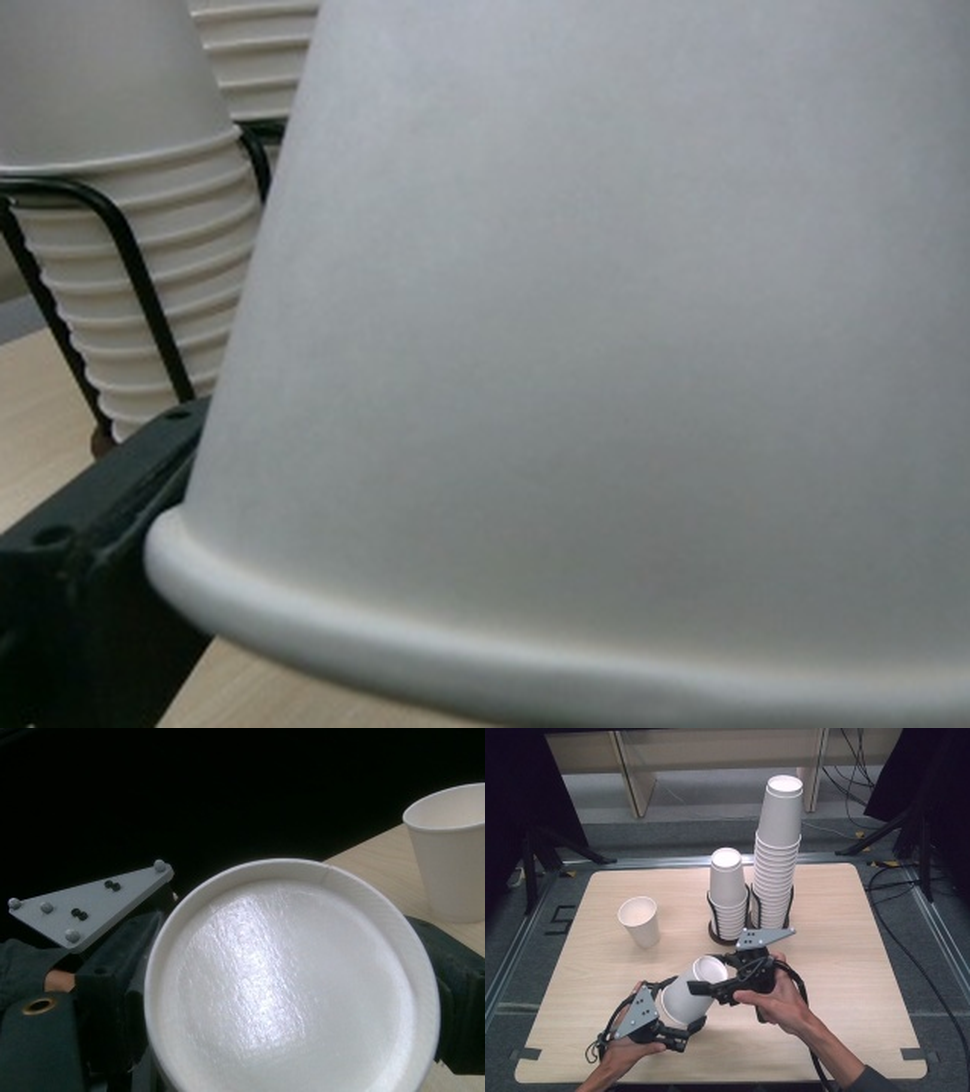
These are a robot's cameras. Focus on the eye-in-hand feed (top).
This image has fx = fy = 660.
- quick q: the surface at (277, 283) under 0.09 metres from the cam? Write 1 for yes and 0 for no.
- 1
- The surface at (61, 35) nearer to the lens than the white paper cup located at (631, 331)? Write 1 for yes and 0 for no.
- 0
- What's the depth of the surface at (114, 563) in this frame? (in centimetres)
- 7 centimetres
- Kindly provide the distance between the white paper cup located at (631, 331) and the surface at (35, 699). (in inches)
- 3 inches
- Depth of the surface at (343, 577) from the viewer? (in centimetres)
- 6 centimetres
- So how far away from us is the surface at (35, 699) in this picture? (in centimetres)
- 7 centimetres
